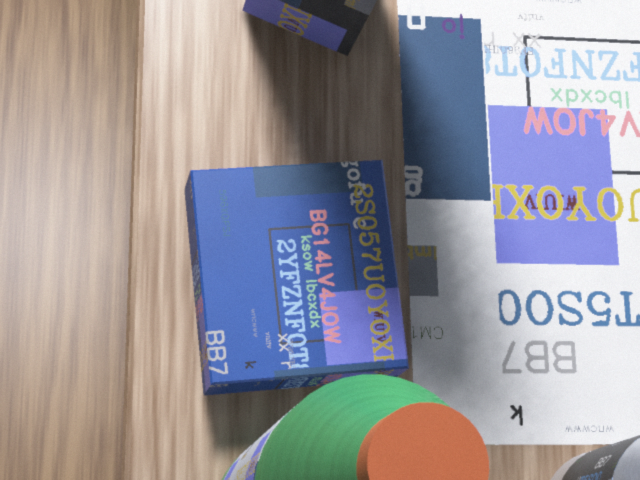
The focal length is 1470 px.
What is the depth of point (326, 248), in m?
0.537
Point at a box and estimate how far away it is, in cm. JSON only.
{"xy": [293, 275], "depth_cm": 53.2}
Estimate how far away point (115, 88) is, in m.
1.324
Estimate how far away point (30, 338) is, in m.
1.255
